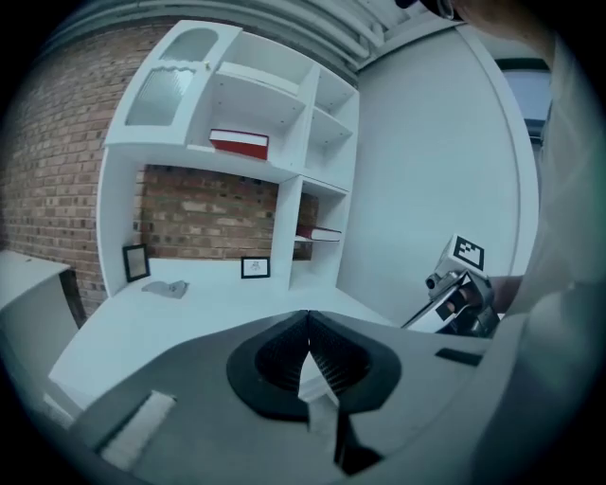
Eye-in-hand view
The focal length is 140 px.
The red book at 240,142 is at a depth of 331 mm.
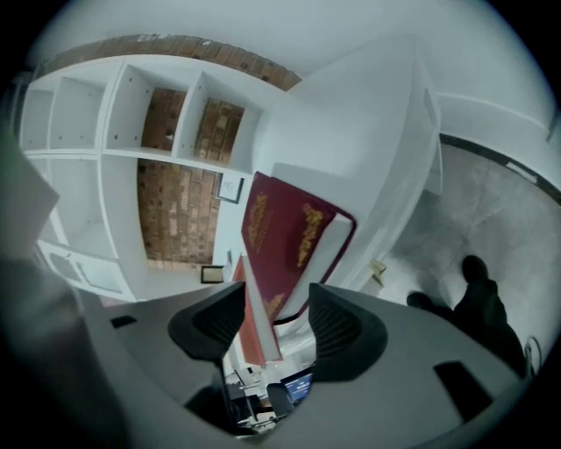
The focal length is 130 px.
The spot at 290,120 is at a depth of 263 mm.
